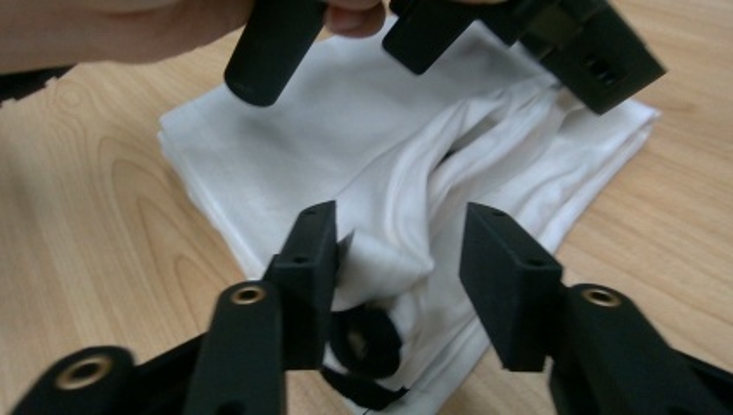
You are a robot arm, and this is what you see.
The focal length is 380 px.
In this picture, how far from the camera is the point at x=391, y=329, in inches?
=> Looks like 3.7 in.
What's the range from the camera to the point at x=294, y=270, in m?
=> I'd estimate 0.070 m.
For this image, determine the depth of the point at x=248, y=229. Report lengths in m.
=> That's 0.164 m.
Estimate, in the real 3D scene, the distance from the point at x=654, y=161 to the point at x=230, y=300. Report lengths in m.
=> Looks like 0.184 m.
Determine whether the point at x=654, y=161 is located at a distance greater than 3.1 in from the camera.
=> yes
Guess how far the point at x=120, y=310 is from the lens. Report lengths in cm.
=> Looks like 15.5 cm.
